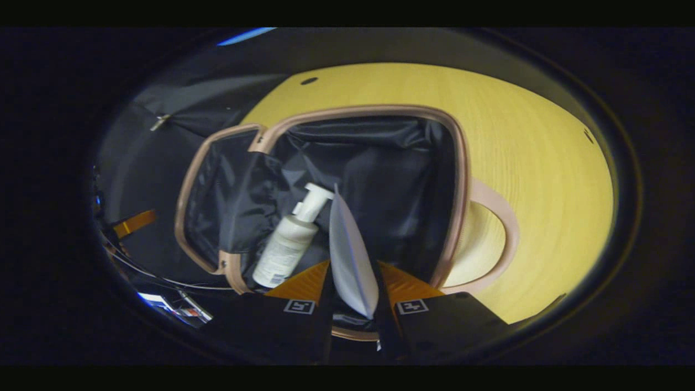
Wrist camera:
the spot at pixel 352,204 depth from viewpoint ... 21 cm.
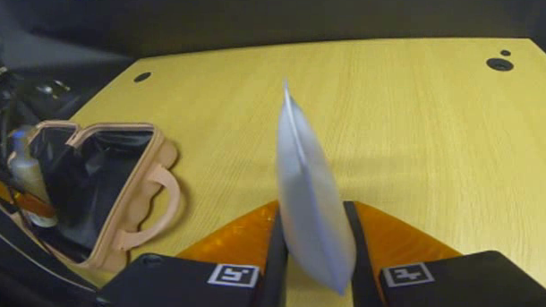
the spot at pixel 446,15 depth from viewpoint ... 42 cm.
